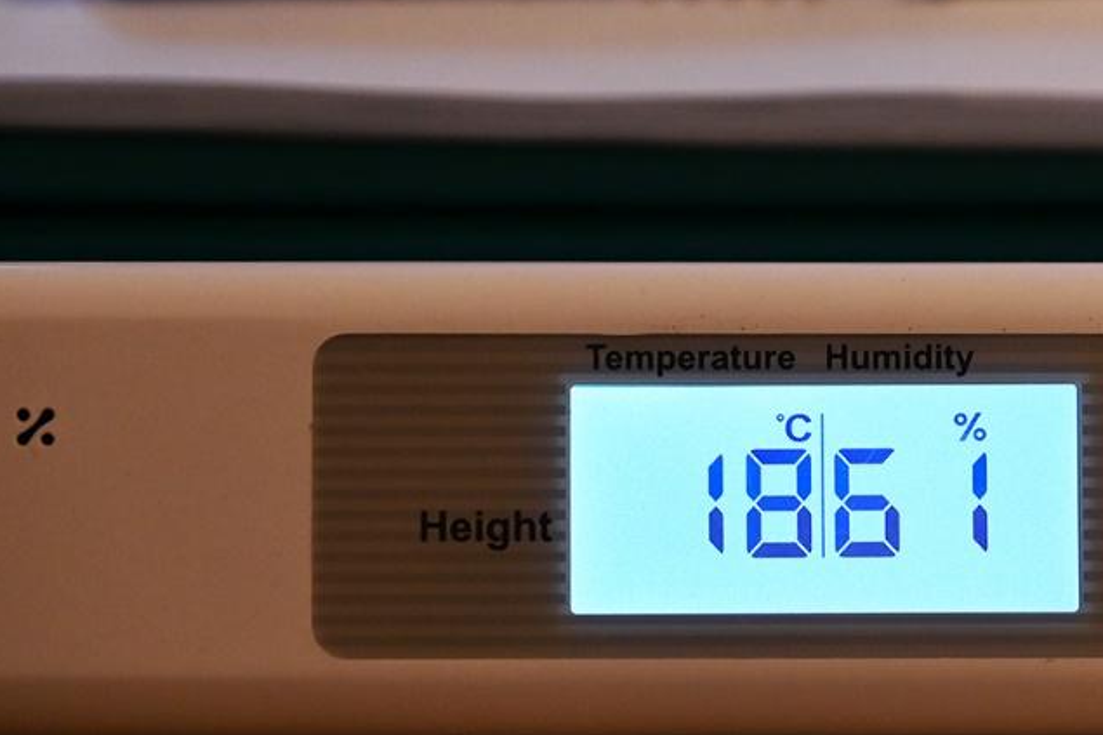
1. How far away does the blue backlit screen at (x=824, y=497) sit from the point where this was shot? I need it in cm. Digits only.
29.5
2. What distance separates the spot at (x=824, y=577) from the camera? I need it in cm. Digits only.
29.5
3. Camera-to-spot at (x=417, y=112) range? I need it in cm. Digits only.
31.2
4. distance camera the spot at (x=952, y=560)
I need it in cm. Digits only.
29.5
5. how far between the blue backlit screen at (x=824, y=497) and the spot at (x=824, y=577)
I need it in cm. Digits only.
0.7
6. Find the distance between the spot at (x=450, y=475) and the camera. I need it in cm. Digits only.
29.7
